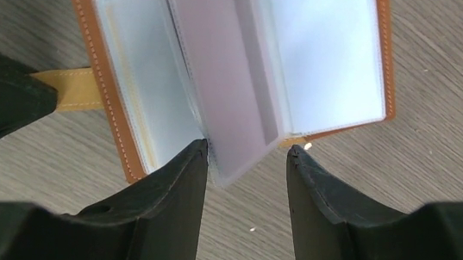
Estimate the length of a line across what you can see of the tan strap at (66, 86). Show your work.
Real size: about 2.1 cm
Endpoints: (66, 70), (68, 110)
Size in the image = sqrt((68 - 66)^2 + (110 - 70)^2) = 40 px
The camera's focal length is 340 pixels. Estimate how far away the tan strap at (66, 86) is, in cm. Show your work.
Distance from the camera = focal length * real size / size in the image = 340 * 2.1 / 40 = 17.9 cm
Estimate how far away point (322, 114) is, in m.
0.186
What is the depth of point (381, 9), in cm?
18.4
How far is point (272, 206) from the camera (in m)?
0.206
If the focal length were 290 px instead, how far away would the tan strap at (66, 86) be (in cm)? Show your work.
Distance from the camera = focal length * real size / size in the image = 290 * 2.1 / 40 = 15.2 cm
